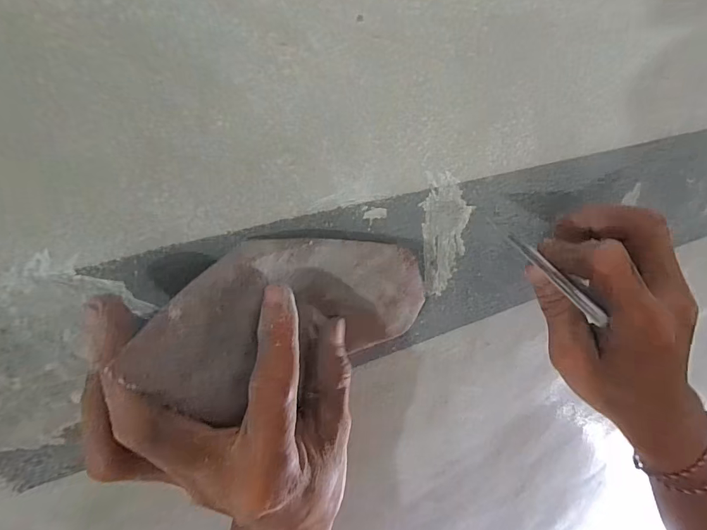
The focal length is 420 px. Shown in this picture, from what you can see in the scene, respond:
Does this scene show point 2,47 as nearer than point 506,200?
Yes

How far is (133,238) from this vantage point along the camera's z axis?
16.7 cm

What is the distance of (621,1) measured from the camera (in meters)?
0.189

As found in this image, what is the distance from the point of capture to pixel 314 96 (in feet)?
0.538

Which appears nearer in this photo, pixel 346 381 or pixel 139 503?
pixel 346 381

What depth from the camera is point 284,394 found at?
170 mm

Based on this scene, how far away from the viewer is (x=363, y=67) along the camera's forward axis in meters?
0.165

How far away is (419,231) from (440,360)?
10.2 centimetres

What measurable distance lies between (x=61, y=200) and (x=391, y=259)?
0.419 ft

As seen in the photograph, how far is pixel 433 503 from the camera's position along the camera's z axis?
37.2cm

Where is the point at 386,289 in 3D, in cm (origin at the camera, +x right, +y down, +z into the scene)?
(1.7, 1.2, 21.2)

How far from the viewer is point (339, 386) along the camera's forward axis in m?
0.205

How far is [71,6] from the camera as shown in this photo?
0.129 meters

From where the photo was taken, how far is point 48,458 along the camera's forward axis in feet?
0.663

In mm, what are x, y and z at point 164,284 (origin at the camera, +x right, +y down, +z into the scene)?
(-75, 8, 180)

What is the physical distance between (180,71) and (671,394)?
0.251 meters

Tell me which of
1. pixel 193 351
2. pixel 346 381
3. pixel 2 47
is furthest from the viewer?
pixel 346 381

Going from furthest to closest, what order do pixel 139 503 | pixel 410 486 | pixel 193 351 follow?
pixel 410 486 → pixel 139 503 → pixel 193 351

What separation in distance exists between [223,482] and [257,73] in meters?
0.157

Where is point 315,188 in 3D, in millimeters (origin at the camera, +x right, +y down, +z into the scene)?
(-15, -33, 183)

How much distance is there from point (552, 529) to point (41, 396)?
61.0 cm

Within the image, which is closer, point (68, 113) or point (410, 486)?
point (68, 113)

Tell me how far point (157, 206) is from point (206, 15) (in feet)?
0.221
